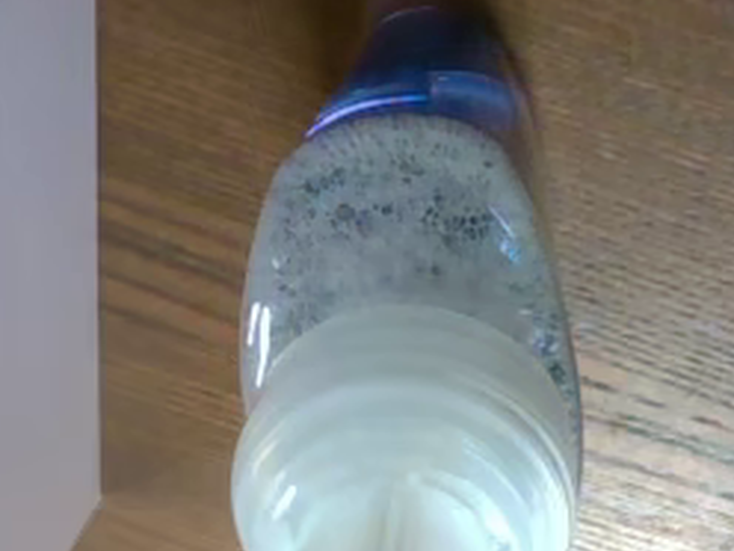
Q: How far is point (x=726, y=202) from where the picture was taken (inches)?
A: 8.7
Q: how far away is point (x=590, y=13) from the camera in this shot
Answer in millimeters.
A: 208
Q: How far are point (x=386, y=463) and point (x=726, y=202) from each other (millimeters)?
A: 147
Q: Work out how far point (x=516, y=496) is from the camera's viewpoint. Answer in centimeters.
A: 10.6
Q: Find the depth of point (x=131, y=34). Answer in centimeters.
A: 22.1
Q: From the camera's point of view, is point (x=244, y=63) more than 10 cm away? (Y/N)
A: Y
